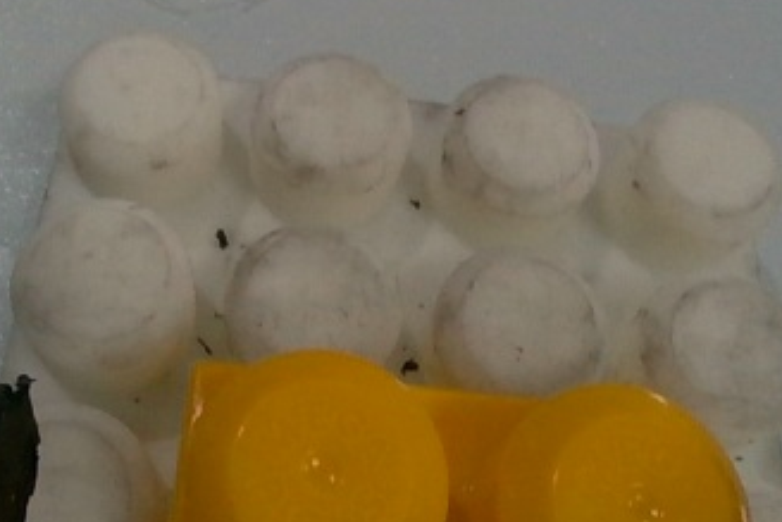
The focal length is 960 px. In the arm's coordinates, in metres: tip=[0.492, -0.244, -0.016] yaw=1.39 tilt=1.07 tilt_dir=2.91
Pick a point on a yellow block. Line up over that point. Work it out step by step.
Yellow block: pixel (444, 516)
Spot straight below the gripper: (392, 370)
Offset right in the image ≈ 0.005 m
Offset up in the image ≈ -0.015 m
Image right, in the arm's axes = (cos(yaw), sin(yaw)) = (cos(1.39), sin(1.39)) = (0.180, 0.984)
Image up, in the arm's axes = (-sin(yaw), cos(yaw)) = (-0.984, 0.180)
Move = offset right · image right + offset up · image up = 0.005 · (0.180, 0.984) + (-0.015) · (-0.984, 0.180) = (0.016, 0.002) m
New position = tip + move = (0.492, -0.244) + (0.016, 0.002) = (0.508, -0.242) m
Length of the move = √(0.016² + 0.002²) = 0.016 m
Lined up before moving (within 0.02 m)? 0.016 < 0.02, so yes
